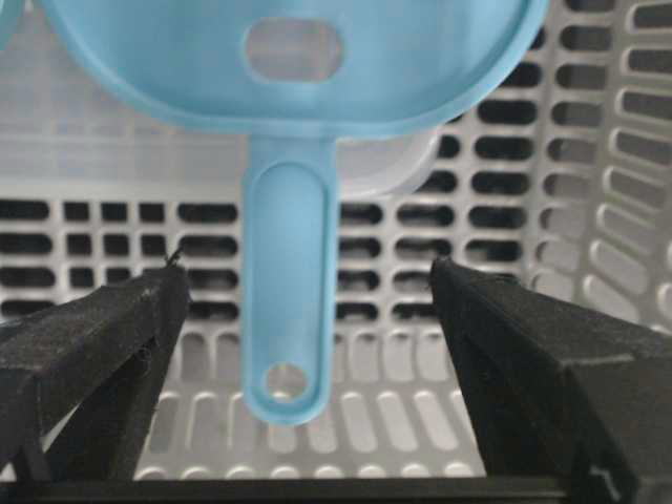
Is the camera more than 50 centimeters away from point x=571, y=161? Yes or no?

No

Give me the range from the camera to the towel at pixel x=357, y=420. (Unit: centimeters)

Not found

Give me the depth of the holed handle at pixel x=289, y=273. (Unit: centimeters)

17.7

